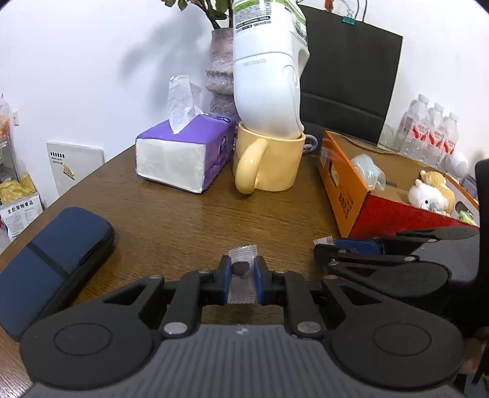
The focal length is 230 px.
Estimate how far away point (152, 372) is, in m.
0.039
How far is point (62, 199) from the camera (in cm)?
23.1
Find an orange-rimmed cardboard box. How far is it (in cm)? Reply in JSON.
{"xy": [364, 213], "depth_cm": 20.5}
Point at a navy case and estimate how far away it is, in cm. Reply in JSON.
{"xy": [67, 249], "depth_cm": 14.1}
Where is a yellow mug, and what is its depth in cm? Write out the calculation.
Location: (272, 171)
Opposite edges: (233, 156), (298, 167)
Span in the image = sqrt((298 - 233)**2 + (167 - 156)**2) = 66 px
Physical span ~ 9.0 cm
Depth = focal length * physical span / span in the image = 230 * 9.0 / 66 = 31.4 cm
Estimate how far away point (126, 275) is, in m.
0.168
